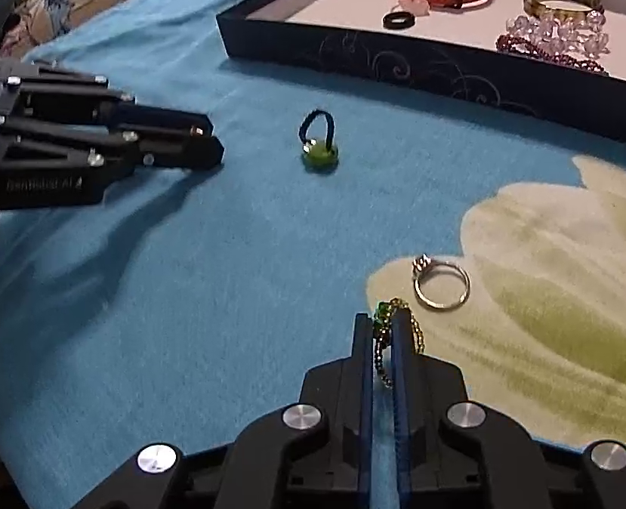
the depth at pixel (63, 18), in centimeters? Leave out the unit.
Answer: 172.9
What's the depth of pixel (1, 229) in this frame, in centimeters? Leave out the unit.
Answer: 23.4
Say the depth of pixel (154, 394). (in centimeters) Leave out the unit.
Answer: 14.8
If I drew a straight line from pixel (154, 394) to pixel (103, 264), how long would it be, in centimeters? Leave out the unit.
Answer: 7.5
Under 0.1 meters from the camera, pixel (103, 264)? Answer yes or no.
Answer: no
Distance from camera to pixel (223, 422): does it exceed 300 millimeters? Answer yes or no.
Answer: no
